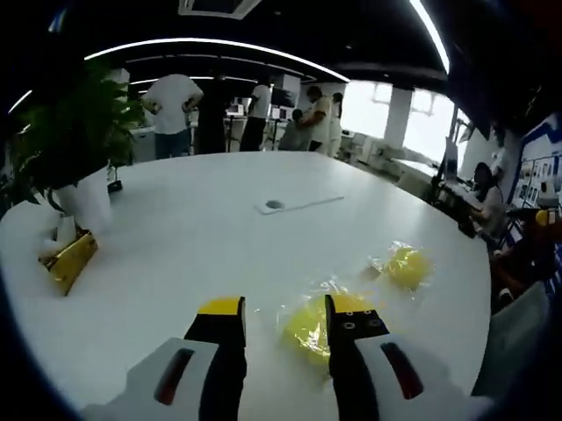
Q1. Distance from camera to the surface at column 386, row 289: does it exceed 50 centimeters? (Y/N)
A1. N

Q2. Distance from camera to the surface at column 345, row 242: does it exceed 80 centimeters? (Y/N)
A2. N

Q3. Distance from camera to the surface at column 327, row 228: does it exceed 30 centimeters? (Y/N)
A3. Y

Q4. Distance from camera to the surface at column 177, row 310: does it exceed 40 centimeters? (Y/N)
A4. N

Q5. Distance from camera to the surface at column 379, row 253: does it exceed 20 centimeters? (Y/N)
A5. Y

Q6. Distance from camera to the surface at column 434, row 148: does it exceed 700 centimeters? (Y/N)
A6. N

